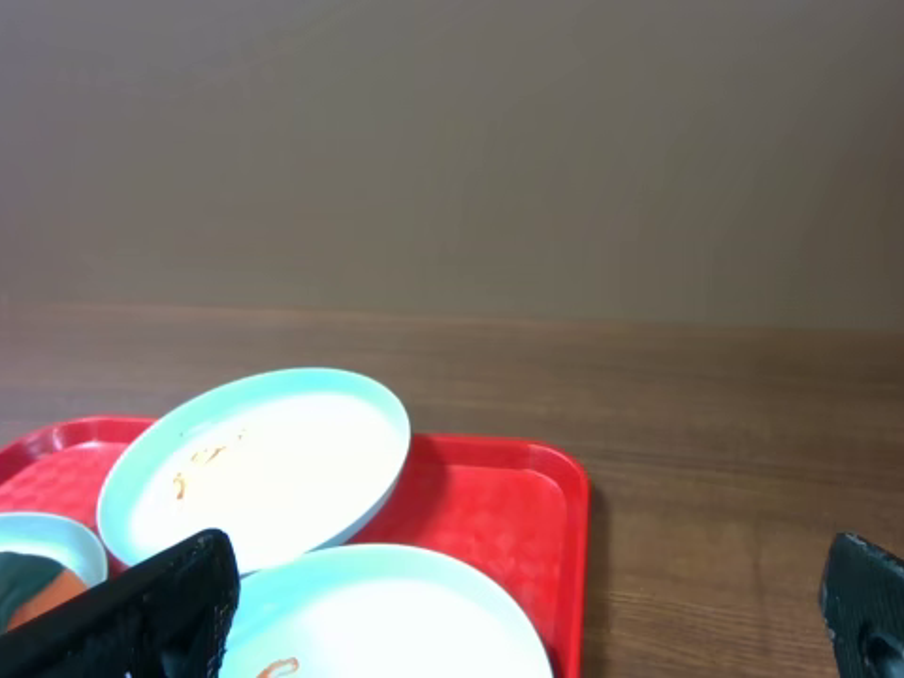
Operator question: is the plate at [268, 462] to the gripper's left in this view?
yep
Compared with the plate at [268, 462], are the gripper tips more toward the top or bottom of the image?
bottom
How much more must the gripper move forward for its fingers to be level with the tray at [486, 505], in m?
0.223 meters
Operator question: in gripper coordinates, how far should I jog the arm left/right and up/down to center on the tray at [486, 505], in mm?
left 27 millimeters; down 176 millimeters
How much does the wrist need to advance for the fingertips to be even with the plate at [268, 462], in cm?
25.7 centimeters
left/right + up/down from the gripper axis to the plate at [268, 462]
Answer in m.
left 0.173 meters; down 0.170 meters
